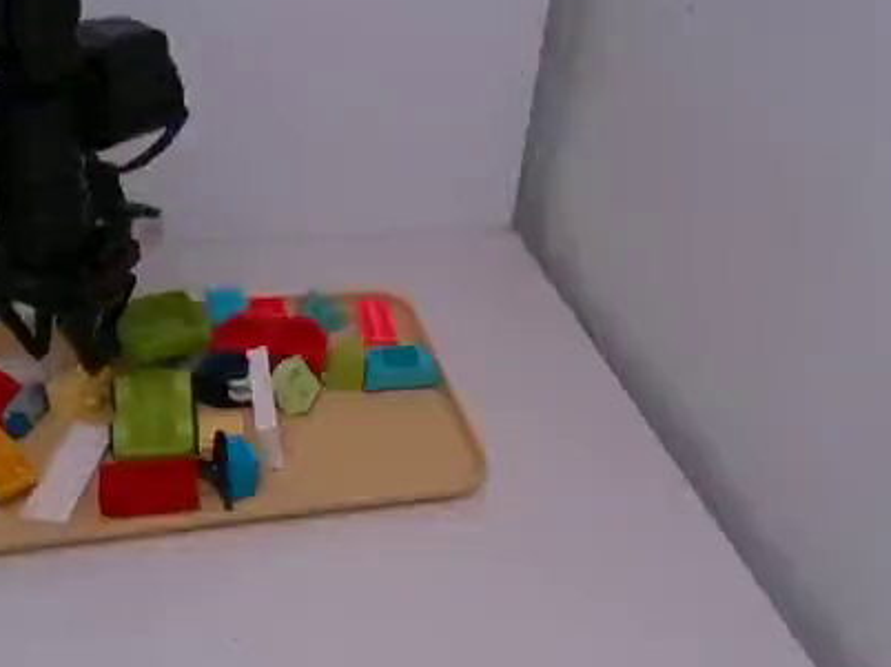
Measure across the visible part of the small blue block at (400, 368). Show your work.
Physical size ≈ 5.8 cm
Edges: (366, 368), (437, 368)
Size in the image = 437 - 366 = 71 px
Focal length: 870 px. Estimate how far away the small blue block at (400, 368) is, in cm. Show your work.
Distance = focal length · physical size / size in the image = 870 · 5.8 / 71 = 71.1 cm
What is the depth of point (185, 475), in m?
0.586
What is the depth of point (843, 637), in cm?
54.2
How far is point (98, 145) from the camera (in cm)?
53.7
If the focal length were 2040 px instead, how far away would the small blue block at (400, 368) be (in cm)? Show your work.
Distance = focal length · physical size / size in the image = 2040 · 5.8 / 71 = 166.6 cm
